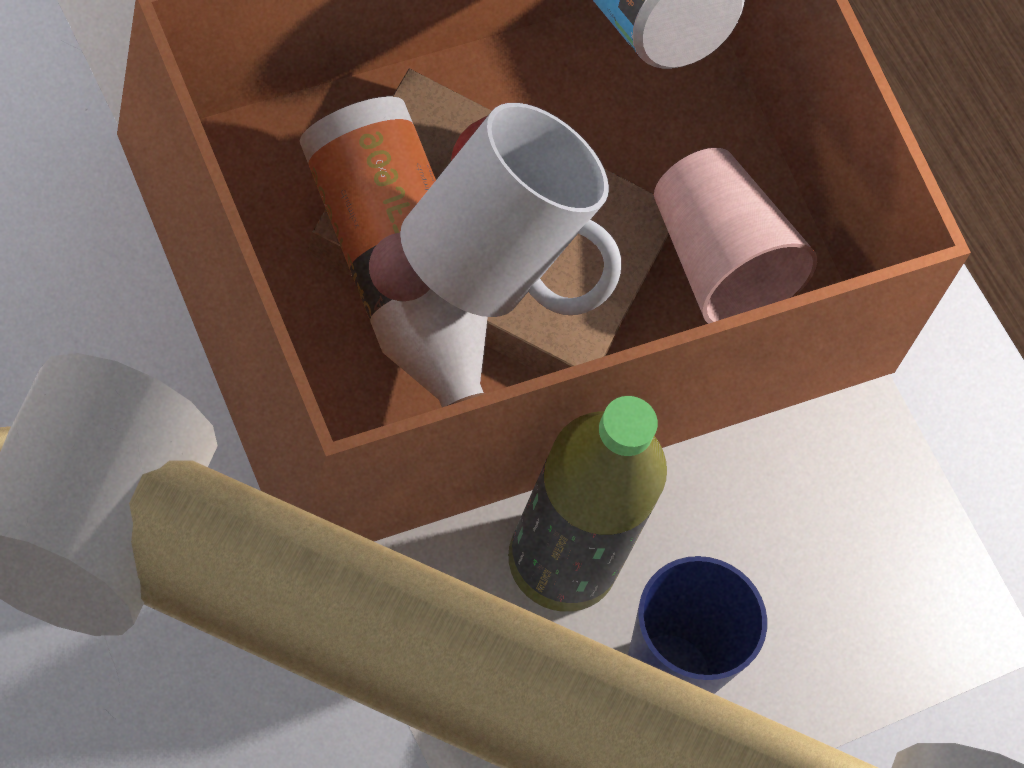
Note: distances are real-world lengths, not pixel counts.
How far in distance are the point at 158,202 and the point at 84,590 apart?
56.1 centimetres

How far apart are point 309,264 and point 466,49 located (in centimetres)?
18.4

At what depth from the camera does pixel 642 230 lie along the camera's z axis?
7.280ft

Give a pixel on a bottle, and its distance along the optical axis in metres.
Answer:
(589,506), 2.009 metres

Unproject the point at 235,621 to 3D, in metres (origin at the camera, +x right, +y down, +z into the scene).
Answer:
(-0.125, 0.107, 1.642)

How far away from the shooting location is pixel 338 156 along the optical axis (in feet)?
7.025

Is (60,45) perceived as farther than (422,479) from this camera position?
Yes

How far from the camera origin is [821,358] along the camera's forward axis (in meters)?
2.162

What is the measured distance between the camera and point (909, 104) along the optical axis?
3.147 m

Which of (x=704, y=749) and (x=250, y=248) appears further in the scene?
(x=250, y=248)

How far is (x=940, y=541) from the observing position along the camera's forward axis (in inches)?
86.74

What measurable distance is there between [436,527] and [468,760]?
0.145 metres

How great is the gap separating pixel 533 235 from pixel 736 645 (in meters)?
0.269

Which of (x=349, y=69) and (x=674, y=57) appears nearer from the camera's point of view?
(x=674, y=57)

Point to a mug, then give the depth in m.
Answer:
(511, 216), 2.026 m

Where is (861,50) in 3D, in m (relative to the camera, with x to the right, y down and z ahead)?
(0.205, -0.196, 2.136)

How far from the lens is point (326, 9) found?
2167 millimetres

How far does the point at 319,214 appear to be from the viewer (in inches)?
87.46

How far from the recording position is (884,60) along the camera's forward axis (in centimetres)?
316.1
